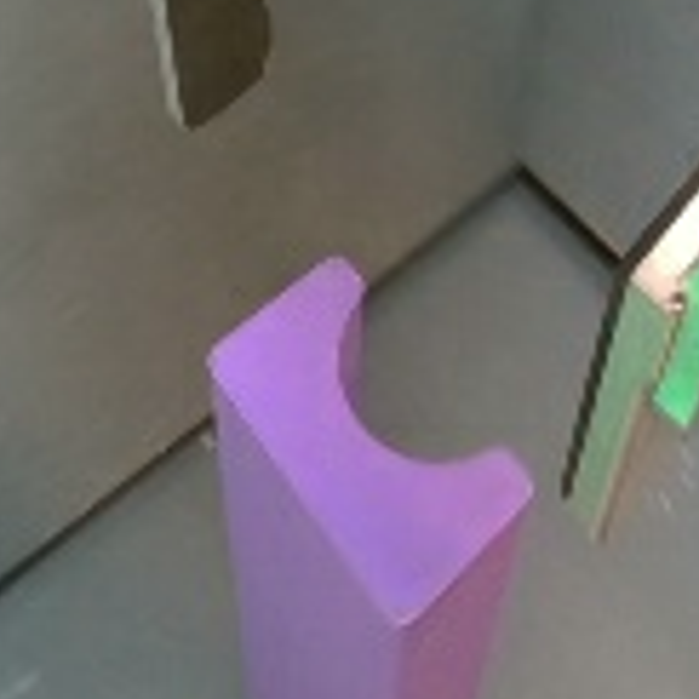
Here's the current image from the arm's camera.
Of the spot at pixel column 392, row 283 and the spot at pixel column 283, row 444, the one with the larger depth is the spot at pixel column 392, row 283.
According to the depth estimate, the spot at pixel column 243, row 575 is 21.9 cm from the camera.
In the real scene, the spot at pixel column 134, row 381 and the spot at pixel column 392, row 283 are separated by 12.0 cm, point to point.
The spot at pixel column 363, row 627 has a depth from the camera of 16.5 cm.
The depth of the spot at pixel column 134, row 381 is 33.2 cm.
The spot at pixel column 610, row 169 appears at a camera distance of 39.8 cm.
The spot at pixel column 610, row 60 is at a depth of 40.2 cm.
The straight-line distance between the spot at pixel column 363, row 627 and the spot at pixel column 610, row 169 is 27.7 cm.
